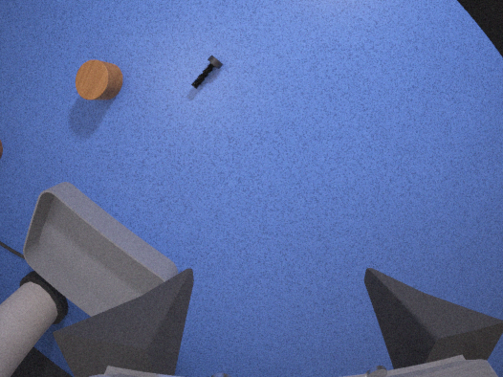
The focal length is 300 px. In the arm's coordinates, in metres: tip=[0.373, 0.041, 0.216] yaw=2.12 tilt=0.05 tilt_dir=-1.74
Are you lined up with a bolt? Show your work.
Bolt: at (207, 71)
Where the gripper would land: (273, 171)
Gap right in the picture ≈ -0.066 m
Gap up in the picture ≈ 0.100 m
Picture right, in the arm's axes = (cos(yaw), sin(yaw)) = (cos(2.12), sin(2.12)) = (-0.522, 0.853)
Picture up, in the arm's axes = (-sin(yaw), cos(yaw)) = (-0.853, -0.522)
Move = gap right × picture right + gap up × picture up = -0.066 × (-0.522, 0.853) + 0.100 × (-0.853, -0.522) = (-0.051, -0.108) m
Target = tip + move = (0.373, 0.041) + (-0.051, -0.108) = (0.322, -0.067) m
Length of the move = √((-0.051)² + (-0.108)²) = 0.119 m
Lined up (within 0.02 m)? 0.119 ≥ 0.02, so no
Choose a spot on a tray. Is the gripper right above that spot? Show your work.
Tray: at (89, 253)
Where the gripper would land: (273, 171)
Gap right in the picture ≈ -0.233 m
Gap up in the picture ≈ -0.108 m
Picture right, in the arm's axes = (cos(yaw), sin(yaw)) = (cos(2.12), sin(2.12)) = (-0.522, 0.853)
Picture up, in the arm's axes = (-sin(yaw), cos(yaw)) = (-0.853, -0.522)
Move = gap right × picture right + gap up × picture up = -0.233 × (-0.522, 0.853) + (-0.108) × (-0.853, -0.522) = (0.214, -0.142) m
Target = tip + move = (0.373, 0.041) + (0.214, -0.142) = (0.587, -0.101) m
Length of the move = √(0.214² + (-0.142)²) = 0.257 m
Lined up (within 0.02 m)? 0.257 ≥ 0.02, so no
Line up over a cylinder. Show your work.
Cylinder: at (98, 80)
Where the gripper would land: (273, 171)
Gap right in the picture ≈ -0.173 m
Gap up in the picture ≈ 0.097 m
Picture right, in the arm's axes = (cos(yaw), sin(yaw)) = (cos(2.12), sin(2.12)) = (-0.522, 0.853)
Picture up, in the arm's axes = (-sin(yaw), cos(yaw)) = (-0.853, -0.522)
Move = gap right × picture right + gap up × picture up = -0.173 × (-0.522, 0.853) + 0.097 × (-0.853, -0.522) = (0.008, -0.198) m
Target = tip + move = (0.373, 0.041) + (0.008, -0.198) = (0.381, -0.157) m
Length of the move = √(0.008² + (-0.198)²) = 0.198 m
Lined up to begin with (within 0.02 m)? 0.198 ≥ 0.02, so no
